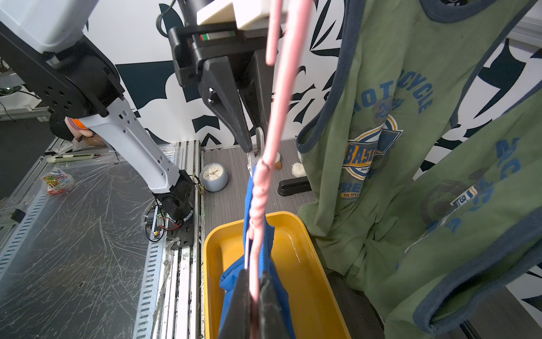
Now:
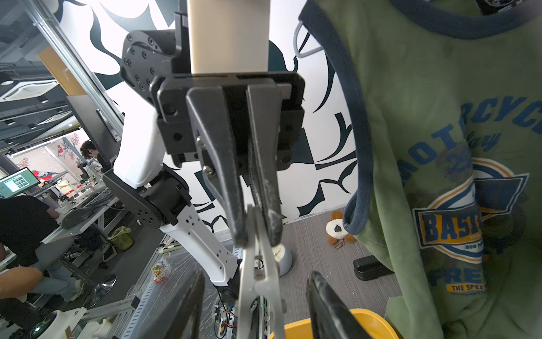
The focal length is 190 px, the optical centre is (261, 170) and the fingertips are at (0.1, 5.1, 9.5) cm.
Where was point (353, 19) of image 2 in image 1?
out of view
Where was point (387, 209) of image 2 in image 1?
[335, 134]
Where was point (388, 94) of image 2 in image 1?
[371, 39]
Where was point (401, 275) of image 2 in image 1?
[325, 182]
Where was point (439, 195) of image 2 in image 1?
[363, 132]
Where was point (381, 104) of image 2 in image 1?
[364, 46]
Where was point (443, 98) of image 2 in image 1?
[398, 58]
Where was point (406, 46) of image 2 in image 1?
[399, 1]
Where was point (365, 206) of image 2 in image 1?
[320, 130]
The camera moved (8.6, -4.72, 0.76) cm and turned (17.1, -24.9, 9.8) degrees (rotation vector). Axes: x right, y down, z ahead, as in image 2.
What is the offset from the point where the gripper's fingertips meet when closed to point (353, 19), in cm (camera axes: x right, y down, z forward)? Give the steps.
In image 1: out of view, so can't triangulate
Estimated depth ≈ 17.4 cm
Right of the camera ≈ 8.5 cm
Down from the camera ≈ -13.0 cm
Offset = (right, down, depth) - fingertips = (8.5, -13.0, 17.4) - (0.1, 5.1, 9.5) = (8.4, -18.1, 7.9) cm
Between the fingers? no
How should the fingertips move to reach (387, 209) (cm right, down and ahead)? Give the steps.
In image 1: (335, 134)
Lens distortion: small
Corrected for the turn = (335, 134) rotated by (-17.1, 24.9, -9.8) degrees = (449, 165)
Parallax in x = 449 - 387 = 62 px
Pixels from centre = 449 - 261 = 188 px
Depth = (focal length * move right - pixels from centre * move ahead) / parallax = (190 * 8.6 - 188 * 0.76) / 62 = (1634 - 142.88) / 62 = 1491.12 / 62 = 24.1 cm
Right of the camera ≈ 16.1 cm
Down from the camera ≈ 4.6 cm
Offset = (right, down, depth) - fingertips = (16.1, 4.6, 24.1) - (0.1, 5.1, 9.5) = (16.0, -0.5, 14.6) cm
Between the fingers? no
